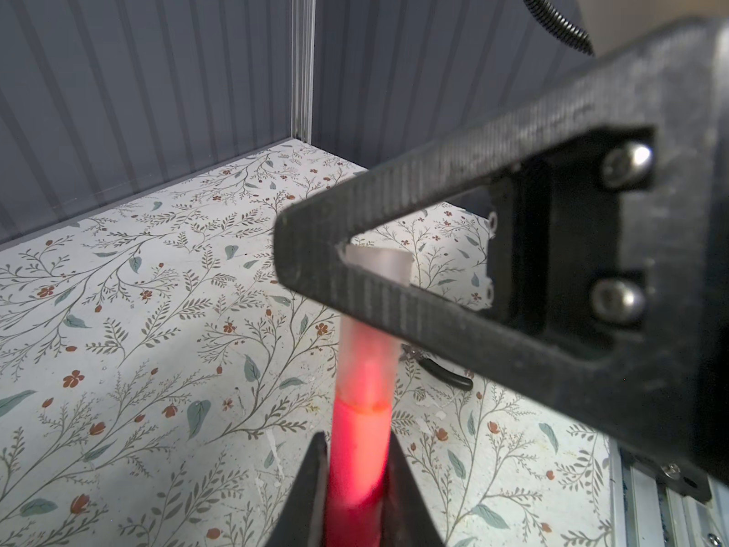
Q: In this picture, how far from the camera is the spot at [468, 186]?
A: ~2.4 inches.
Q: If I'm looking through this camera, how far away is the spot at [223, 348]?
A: ~12.8 inches.
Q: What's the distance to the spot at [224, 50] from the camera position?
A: ~21.9 inches.
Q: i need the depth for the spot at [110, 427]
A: ~10.0 inches.
